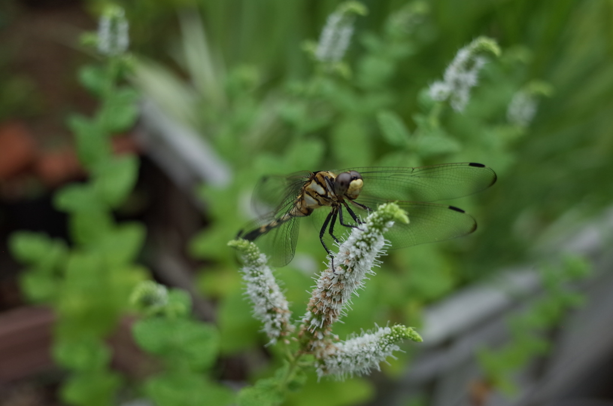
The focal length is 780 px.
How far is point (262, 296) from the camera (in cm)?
18.3
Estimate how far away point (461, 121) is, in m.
0.318
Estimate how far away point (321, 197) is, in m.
0.206
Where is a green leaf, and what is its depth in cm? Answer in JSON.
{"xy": [179, 340], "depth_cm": 21.5}
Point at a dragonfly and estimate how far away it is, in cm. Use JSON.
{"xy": [364, 201], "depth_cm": 22.4}
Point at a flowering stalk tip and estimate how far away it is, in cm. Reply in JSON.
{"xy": [348, 274], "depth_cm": 16.9}
